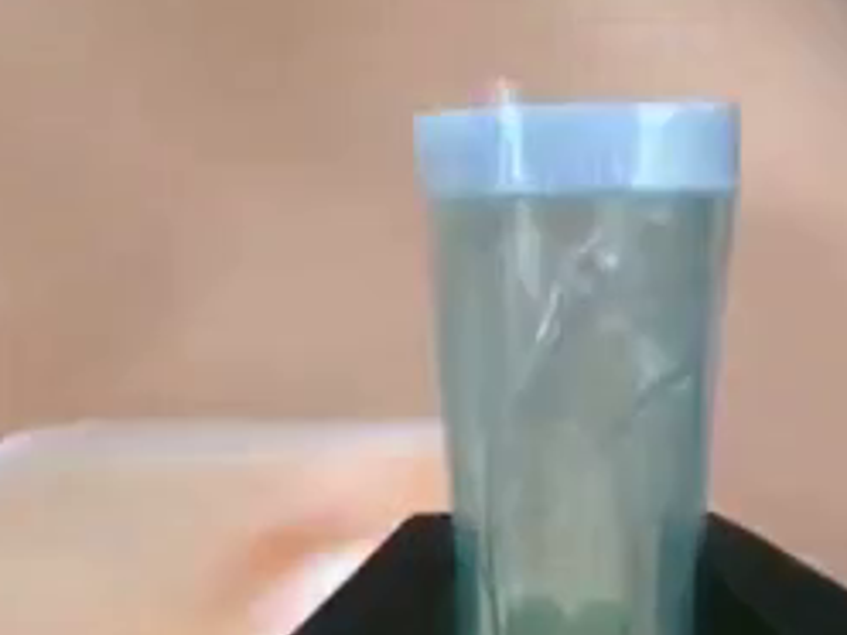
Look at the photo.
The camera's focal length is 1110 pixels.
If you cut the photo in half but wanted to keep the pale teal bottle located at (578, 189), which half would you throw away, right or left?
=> left
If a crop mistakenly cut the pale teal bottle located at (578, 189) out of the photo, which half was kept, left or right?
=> left
